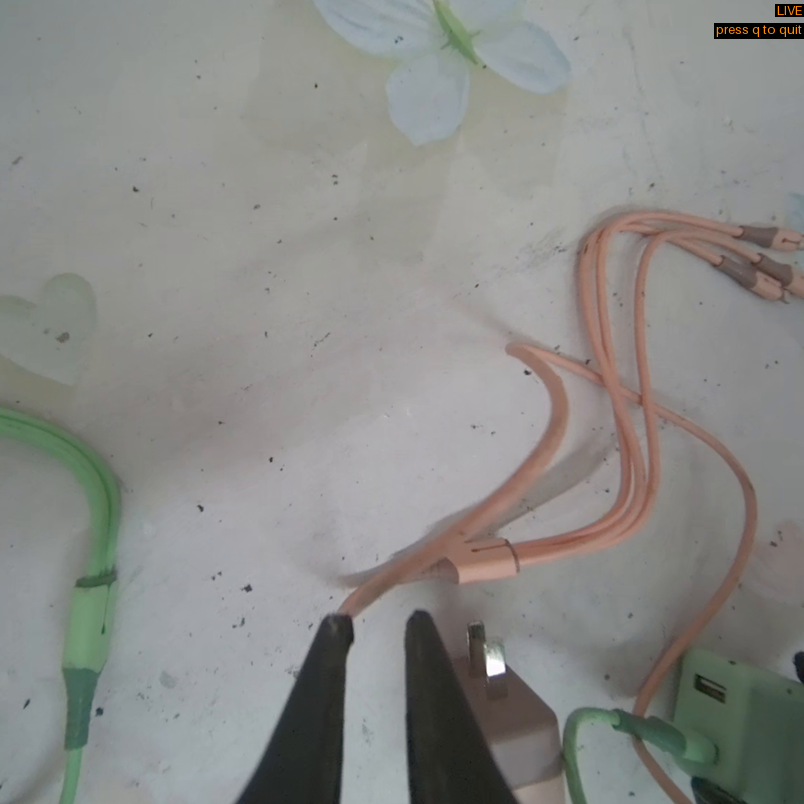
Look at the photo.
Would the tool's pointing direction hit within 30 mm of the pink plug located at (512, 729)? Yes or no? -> no
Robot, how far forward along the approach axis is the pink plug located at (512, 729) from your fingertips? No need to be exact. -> 14 mm
